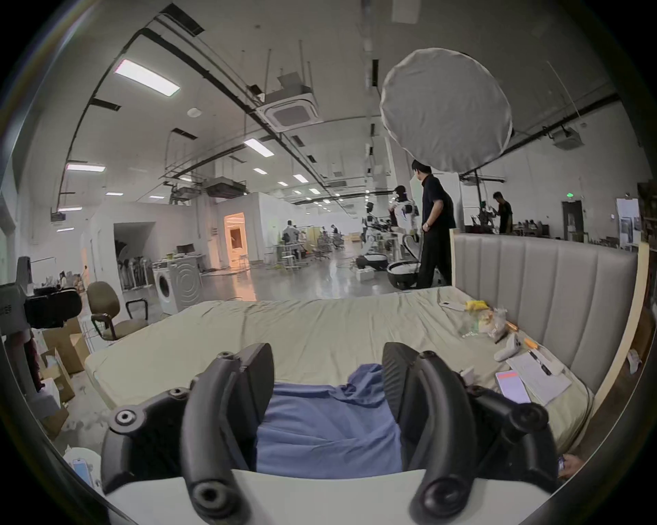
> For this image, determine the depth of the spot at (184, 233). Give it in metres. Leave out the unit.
6.393
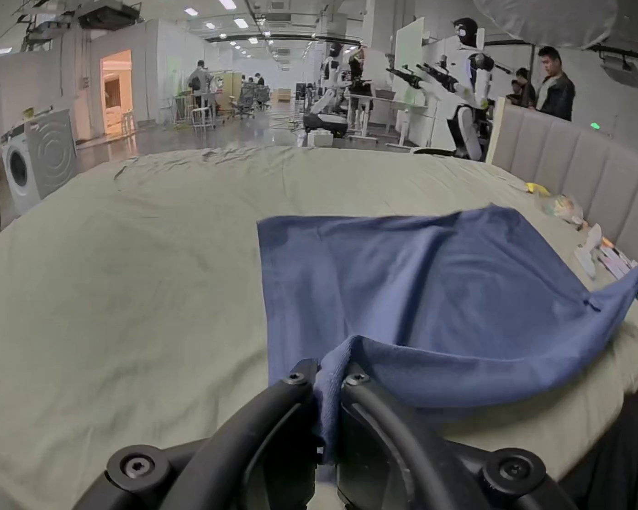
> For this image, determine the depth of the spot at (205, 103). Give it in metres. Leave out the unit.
4.619
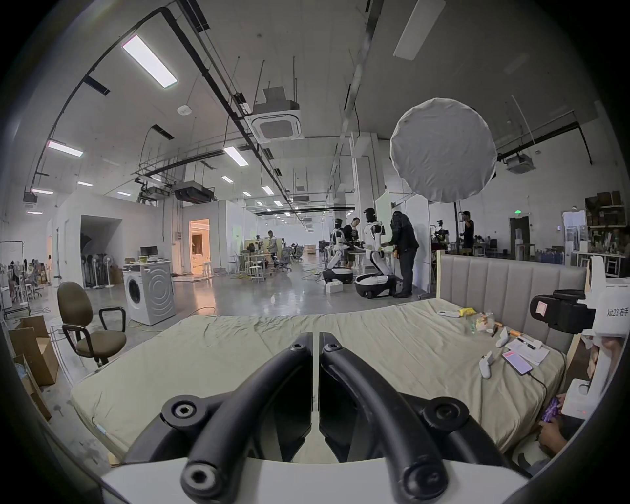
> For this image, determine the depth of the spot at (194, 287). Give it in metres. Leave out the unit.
4.463
